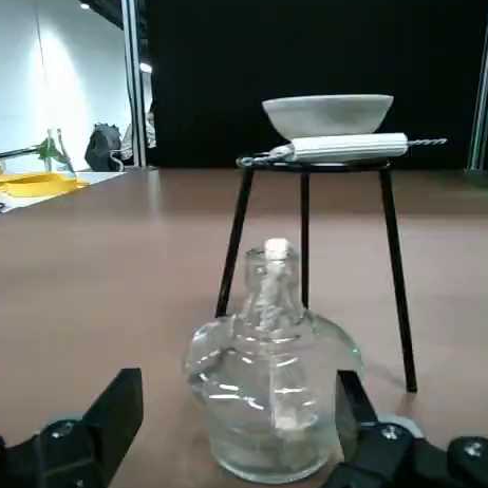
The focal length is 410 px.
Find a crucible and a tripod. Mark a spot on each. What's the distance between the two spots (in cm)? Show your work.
Crucible: pixel (329, 113), depth ≈ 19.0 cm
Tripod: pixel (305, 242), depth ≈ 29.6 cm
Offset in the image plane ≈ 5.8 cm
Depth offset = 29.6 − 19.0 = 10.6 cm
Distance = √(offset in the image plane² + depth offset²) = √(5.8² + 10.6²) = 12.1 cm
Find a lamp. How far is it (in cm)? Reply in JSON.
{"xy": [269, 375], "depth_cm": 15.2}
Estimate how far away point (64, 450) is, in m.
0.09
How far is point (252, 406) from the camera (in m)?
0.15
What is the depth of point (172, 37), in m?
1.30
